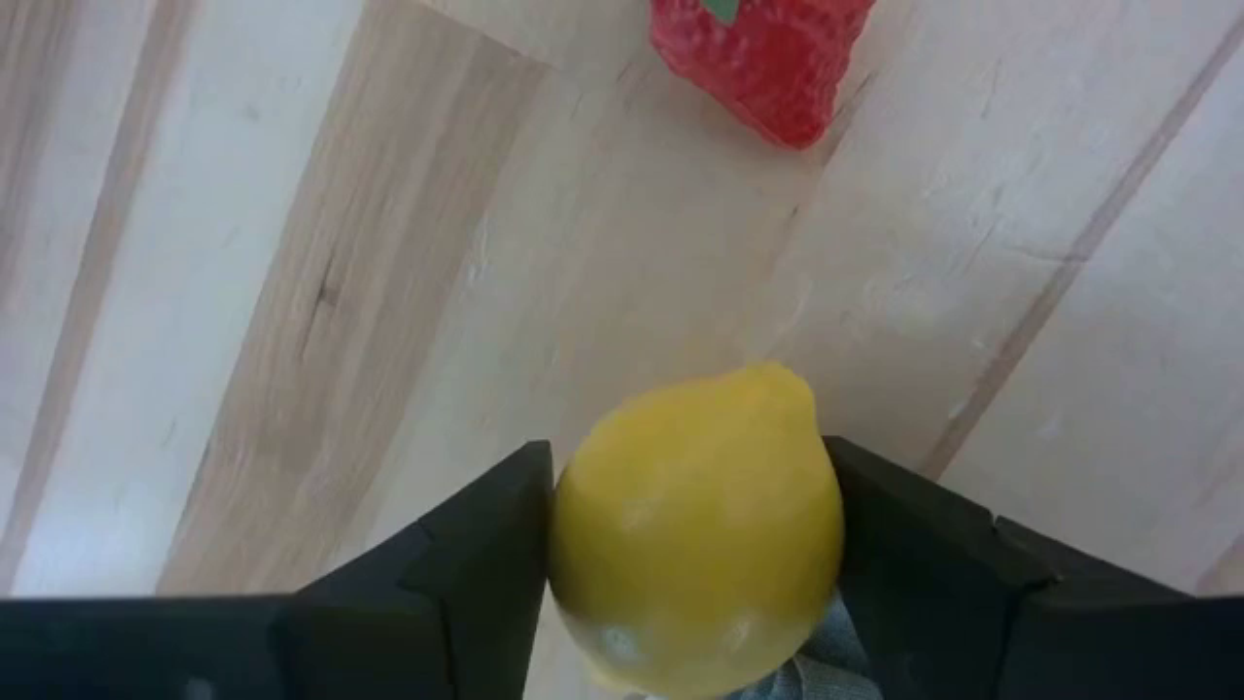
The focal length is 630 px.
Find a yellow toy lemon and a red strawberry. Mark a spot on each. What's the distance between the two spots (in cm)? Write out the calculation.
Yellow toy lemon: pixel (696, 525), depth ~ 8.1 cm
Red strawberry: pixel (762, 59), depth ~ 8.8 cm
Difference in the image plane ~ 6.4 cm
Depth difference = 8.8 - 8.1 = 0.7 cm
Total distance = sqrt(difference in the image plane**2 + depth difference**2) = sqrt(6.4**2 + 0.7**2) = 6.4 cm
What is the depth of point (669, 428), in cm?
8.8
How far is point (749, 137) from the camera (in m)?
0.108
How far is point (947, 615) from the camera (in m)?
0.068
